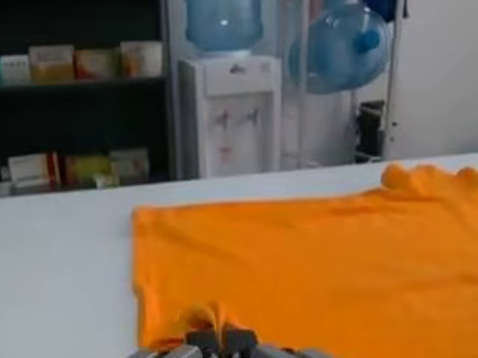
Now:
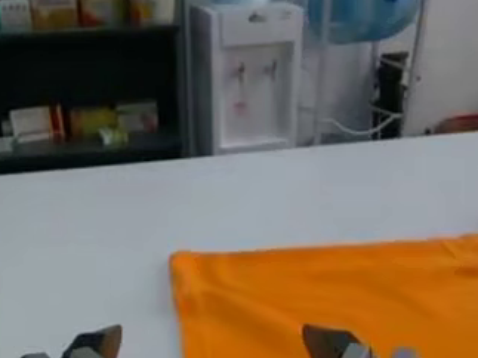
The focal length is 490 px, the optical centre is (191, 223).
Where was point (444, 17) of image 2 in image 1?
[417, 68]
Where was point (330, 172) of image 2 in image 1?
[283, 192]
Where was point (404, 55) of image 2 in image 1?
[381, 103]
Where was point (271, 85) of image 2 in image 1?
[254, 130]
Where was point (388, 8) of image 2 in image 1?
[360, 59]
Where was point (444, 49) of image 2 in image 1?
[420, 98]
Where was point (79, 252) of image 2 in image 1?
[50, 256]
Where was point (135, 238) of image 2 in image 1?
[101, 245]
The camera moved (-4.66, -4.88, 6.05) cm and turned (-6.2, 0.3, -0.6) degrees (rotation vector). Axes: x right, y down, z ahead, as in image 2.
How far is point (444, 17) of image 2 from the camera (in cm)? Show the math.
Same point in image 1: (417, 68)
Lens distortion: small
With the camera's turn undone = (417, 68) rotated by (6.2, -0.3, 0.6) degrees = (425, 10)
Shift in x = 425 − 444 = -19 px
Pixels from centre = 425 − 191 = 234 px
Depth = (focal length × move right − pixels from centre × move ahead) ÷ shift = (490 × (-4.66) − 234 × 6.05) ÷ (-19) = (-2283.4 − 1415.7) ÷ (-19) = -3699.1 ÷ (-19) = 194.7 cm
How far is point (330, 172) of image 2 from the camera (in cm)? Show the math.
Same point in image 1: (283, 192)
Lens distortion: small
With the camera's turn undone = (283, 192) rotated by (6.2, -0.3, 0.6) degrees = (282, 139)
Shift in x = 282 − 330 = -48 px
Pixels from centre = 282 − 191 = 91 px
Depth = (focal length × move right − pixels from centre × move ahead) ÷ shift = (490 × (-4.66) − 91 × 6.05) ÷ (-48) = (-2283.4 − 550.55) ÷ (-48) = -2833.95 ÷ (-48) = 59.0 cm
